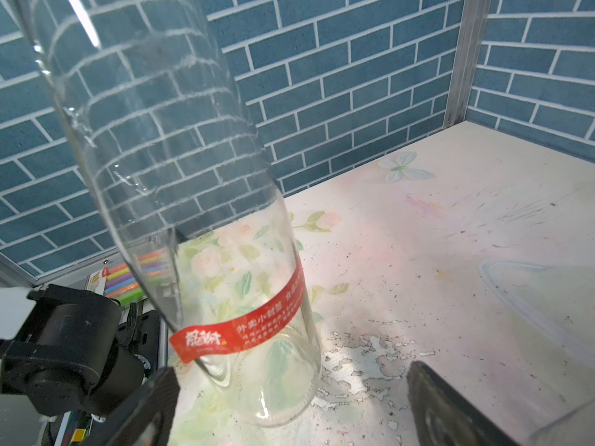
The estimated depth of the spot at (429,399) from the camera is 79 millimetres.
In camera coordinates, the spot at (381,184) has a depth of 509 millimetres.
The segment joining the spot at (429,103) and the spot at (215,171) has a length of 688 millimetres.
